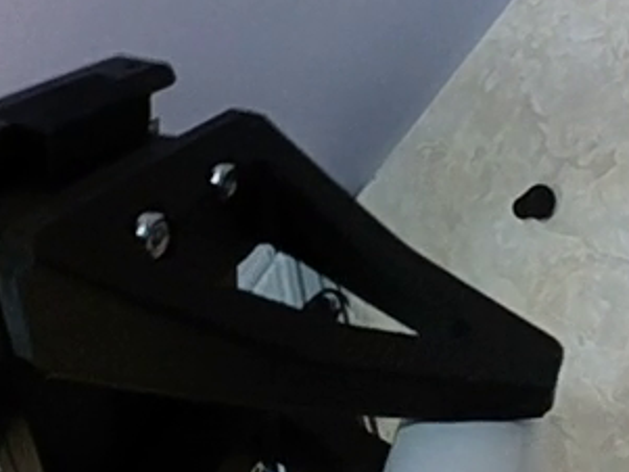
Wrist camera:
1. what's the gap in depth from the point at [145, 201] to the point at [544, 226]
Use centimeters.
28.2
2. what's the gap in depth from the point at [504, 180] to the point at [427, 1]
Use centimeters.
9.5
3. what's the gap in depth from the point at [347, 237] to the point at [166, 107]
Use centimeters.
45.5
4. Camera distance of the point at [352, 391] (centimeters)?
9.9
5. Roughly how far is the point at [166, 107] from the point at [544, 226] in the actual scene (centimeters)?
33.0
